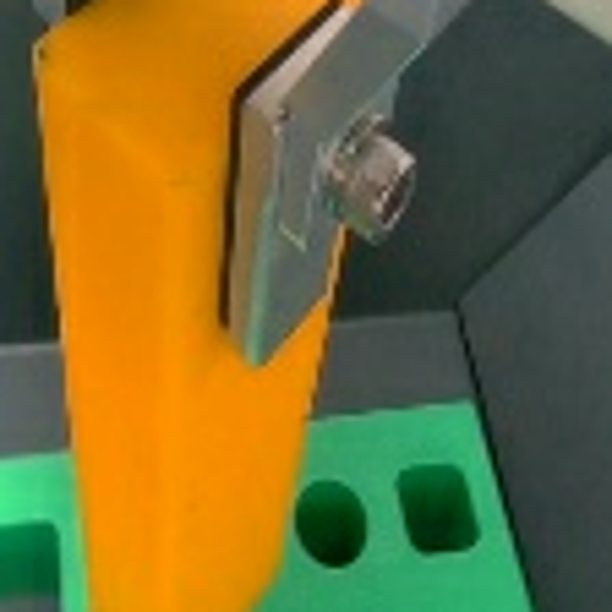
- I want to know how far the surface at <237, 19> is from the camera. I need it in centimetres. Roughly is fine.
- 14 centimetres
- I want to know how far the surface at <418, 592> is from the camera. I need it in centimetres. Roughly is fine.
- 30 centimetres
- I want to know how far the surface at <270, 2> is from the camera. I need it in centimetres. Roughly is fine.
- 14 centimetres
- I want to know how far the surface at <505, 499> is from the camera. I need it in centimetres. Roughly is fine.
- 38 centimetres
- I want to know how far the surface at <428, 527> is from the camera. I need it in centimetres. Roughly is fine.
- 35 centimetres
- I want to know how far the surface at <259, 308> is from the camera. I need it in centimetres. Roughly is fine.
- 14 centimetres
